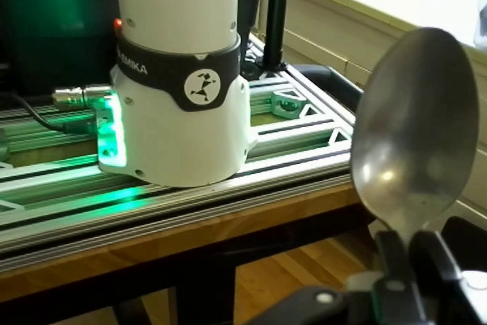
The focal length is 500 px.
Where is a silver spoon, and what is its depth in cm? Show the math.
Position in the image: (417, 115)
Edges: (354, 124), (476, 147)
Size in pixels = √((476 - 354)² + (147 - 124)²) = 124 px
Real size ≈ 4.2 cm
Depth = focal length × real size / size in pixels = 500 × 4.2 / 124 = 16.9 cm
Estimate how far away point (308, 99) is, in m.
0.74
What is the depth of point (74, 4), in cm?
57.2
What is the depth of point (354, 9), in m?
1.37
